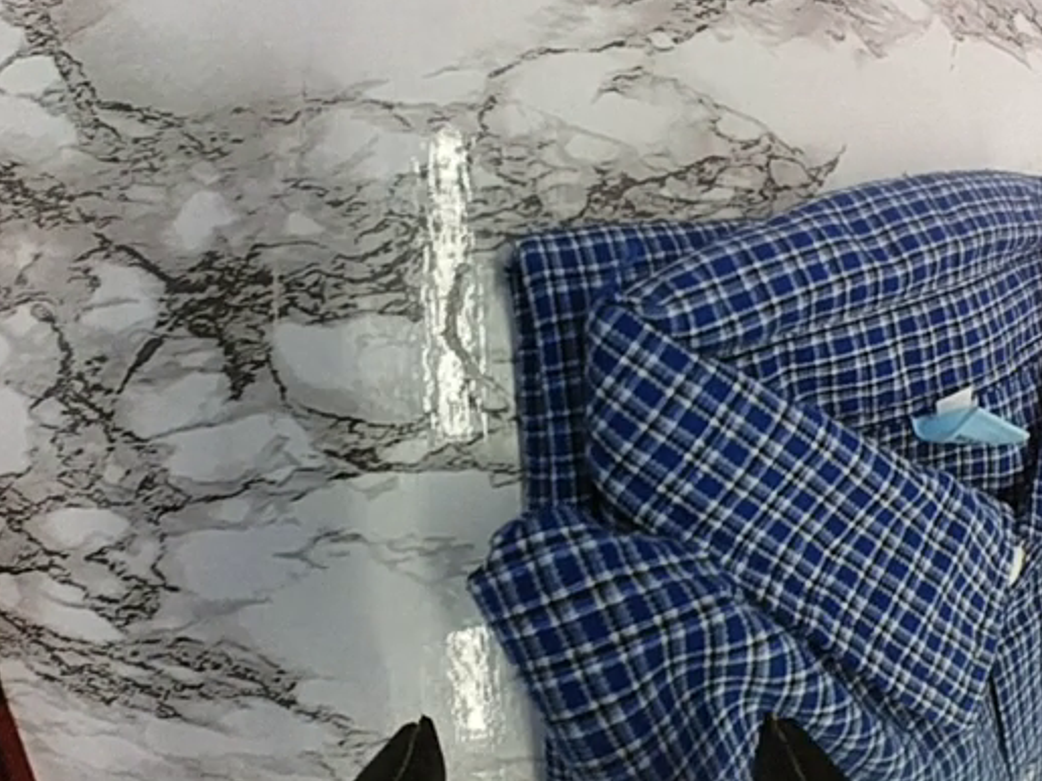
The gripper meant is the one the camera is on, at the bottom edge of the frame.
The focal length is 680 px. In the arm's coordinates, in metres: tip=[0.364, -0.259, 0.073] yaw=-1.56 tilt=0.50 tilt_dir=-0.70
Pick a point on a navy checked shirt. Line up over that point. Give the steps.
Navy checked shirt: at (739, 545)
Where the gripper would land: (576, 722)
Error right in the picture ≈ 0.035 m
Error up in the picture ≈ 0.025 m
Picture right, in the arm's axes = (cos(yaw), sin(yaw)) = (cos(-1.56), sin(-1.56)) = (0.011, -1.000)
Picture up, in the arm's axes = (-sin(yaw), cos(yaw)) = (1.000, 0.011)
Move = error right * picture right + error up * picture up = 0.035 * (0.011, -1.000) + 0.025 * (1.000, 0.011) = (0.025, -0.035) m
Target = tip + move = (0.364, -0.259) + (0.025, -0.035) = (0.389, -0.294) m
Length of the move = sqrt(0.025^2 + (-0.035)^2) = 0.043 m
Lined up before the move (within 0.02 m)? 0.043 >= 0.02, so no
